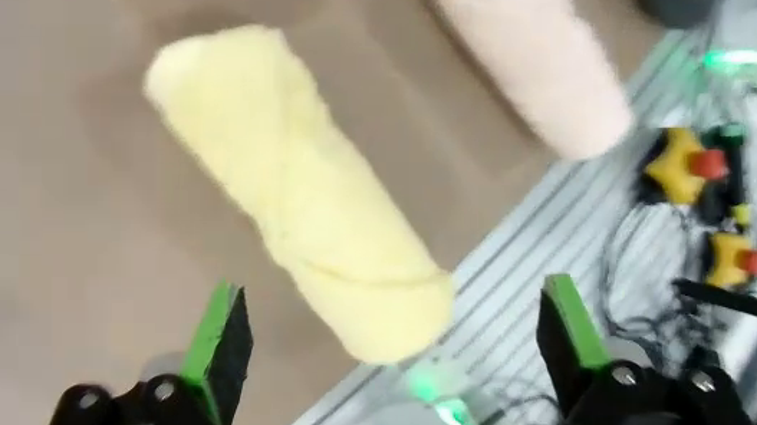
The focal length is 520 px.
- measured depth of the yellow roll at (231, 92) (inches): 9.9
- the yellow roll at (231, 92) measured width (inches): 2.7
